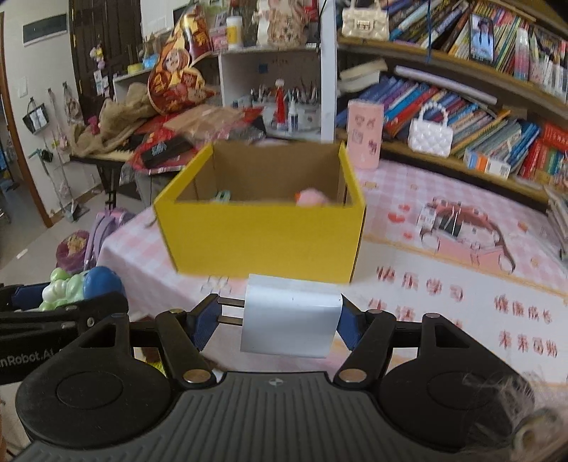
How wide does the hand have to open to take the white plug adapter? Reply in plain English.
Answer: Width-wise, the white plug adapter comes in at 44 millimetres.
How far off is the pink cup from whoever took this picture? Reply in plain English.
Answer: The camera sees the pink cup at a depth of 561 millimetres.
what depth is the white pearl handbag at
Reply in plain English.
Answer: As far as I can tell, the white pearl handbag is 584 millimetres from the camera.
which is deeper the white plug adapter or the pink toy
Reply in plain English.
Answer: Of the white plug adapter and the pink toy, the one with the larger depth is the pink toy.
